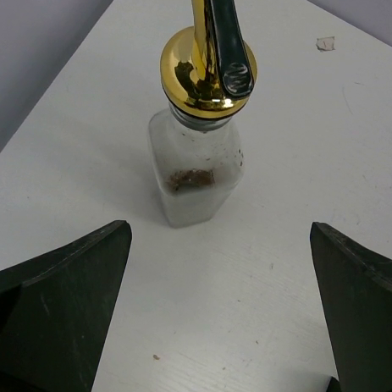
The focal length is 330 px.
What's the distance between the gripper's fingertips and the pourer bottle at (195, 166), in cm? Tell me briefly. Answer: About 4.5 centimetres straight-line.
